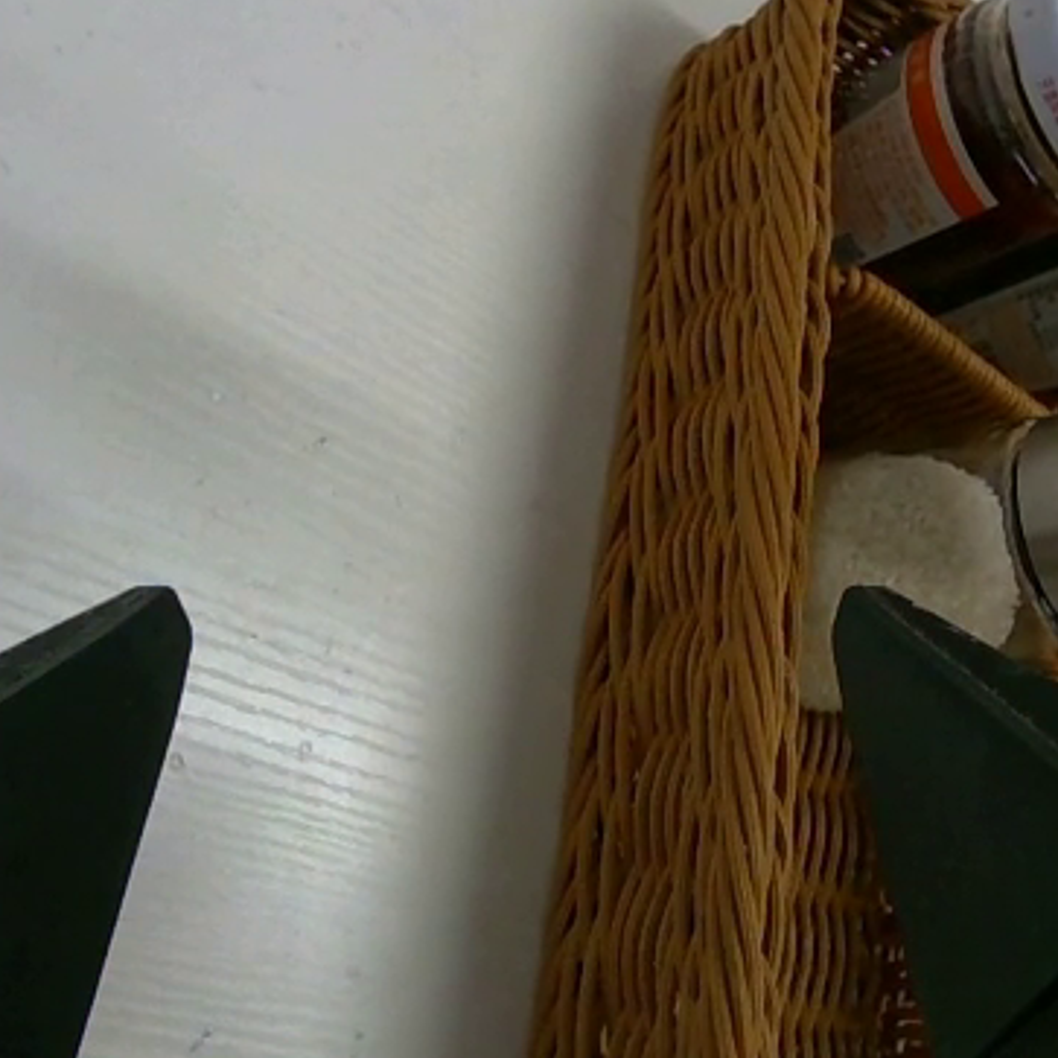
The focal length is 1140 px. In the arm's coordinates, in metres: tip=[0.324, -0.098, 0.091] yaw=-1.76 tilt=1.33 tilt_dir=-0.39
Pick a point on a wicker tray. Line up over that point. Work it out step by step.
Wicker tray: pixel (727, 1024)
Spot straight below the gripper: (245, 706)
Error right in the picture ≈ 0.060 m
Error up in the picture ≈ -0.053 m
Picture right, in the arm's axes = (cos(yaw), sin(yaw)) = (cos(-1.76), sin(-1.76)) = (-0.188, -0.982)
Picture up, in the arm's axes = (-sin(yaw), cos(yaw)) = (0.982, -0.188)
Move = error right × picture right + error up × picture up = 0.060 × (-0.188, -0.982) + (-0.053) × (0.982, -0.188) = (-0.063, -0.049) m
Target = tip + move = (0.324, -0.098) + (-0.063, -0.049) = (0.261, -0.147) m
Distance to move = √((-0.063)² + (-0.049)²) = 0.080 m
Lined up before moving (within 0.02 m)? 0.080 ≥ 0.02, so no
